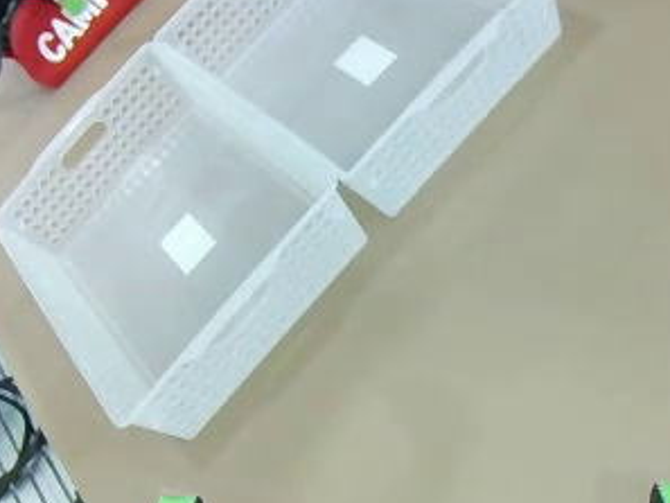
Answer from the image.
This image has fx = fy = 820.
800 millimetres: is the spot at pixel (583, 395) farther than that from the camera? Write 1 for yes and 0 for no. 0
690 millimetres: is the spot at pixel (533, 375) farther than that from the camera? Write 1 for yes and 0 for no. 0
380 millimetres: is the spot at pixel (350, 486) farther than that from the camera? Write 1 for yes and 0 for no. 1
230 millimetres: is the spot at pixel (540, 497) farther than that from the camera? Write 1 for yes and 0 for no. 1
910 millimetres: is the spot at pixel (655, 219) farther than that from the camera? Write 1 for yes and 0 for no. 0
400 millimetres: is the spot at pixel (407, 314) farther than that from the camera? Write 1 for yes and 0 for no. 1
